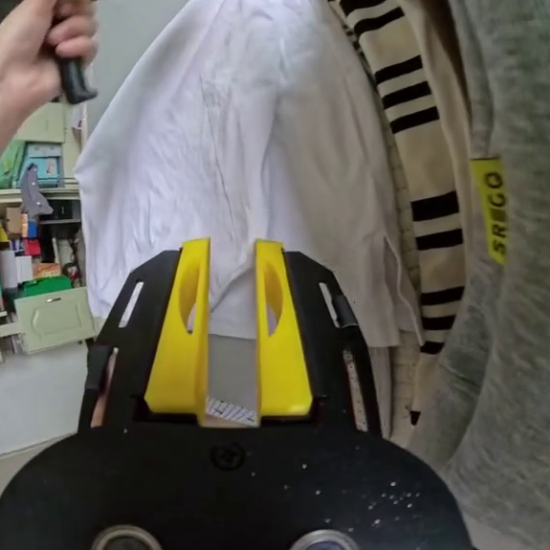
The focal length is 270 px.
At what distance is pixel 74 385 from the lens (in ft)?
6.092

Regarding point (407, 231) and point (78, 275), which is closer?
point (407, 231)

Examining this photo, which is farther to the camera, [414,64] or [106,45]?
[106,45]

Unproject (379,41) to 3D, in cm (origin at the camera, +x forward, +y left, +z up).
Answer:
(12.9, -7.5, 14.7)

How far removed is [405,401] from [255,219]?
0.186 metres

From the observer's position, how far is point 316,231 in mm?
199

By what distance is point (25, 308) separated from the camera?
52.03 inches

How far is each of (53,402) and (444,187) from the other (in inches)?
109.04

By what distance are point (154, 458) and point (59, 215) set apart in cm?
205.5

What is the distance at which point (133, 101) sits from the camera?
0.290 meters

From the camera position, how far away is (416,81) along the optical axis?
0.131 meters

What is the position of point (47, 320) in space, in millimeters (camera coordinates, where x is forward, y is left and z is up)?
(1444, 1570, -362)

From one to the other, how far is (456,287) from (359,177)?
0.313 ft

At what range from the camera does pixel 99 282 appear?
45.8 cm

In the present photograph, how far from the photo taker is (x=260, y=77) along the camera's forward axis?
19.5 cm

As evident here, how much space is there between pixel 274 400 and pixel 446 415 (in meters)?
0.101

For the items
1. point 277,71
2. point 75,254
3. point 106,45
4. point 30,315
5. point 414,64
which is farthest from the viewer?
point 75,254

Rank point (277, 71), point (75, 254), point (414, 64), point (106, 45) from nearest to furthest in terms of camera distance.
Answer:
point (414, 64)
point (277, 71)
point (106, 45)
point (75, 254)

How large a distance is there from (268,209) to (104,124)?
1.107 feet

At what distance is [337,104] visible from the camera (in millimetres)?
169

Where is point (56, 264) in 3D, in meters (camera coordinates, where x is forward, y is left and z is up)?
(1.714, 1.744, 0.053)

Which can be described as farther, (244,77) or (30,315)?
(30,315)

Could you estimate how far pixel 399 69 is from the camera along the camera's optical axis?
0.132 metres
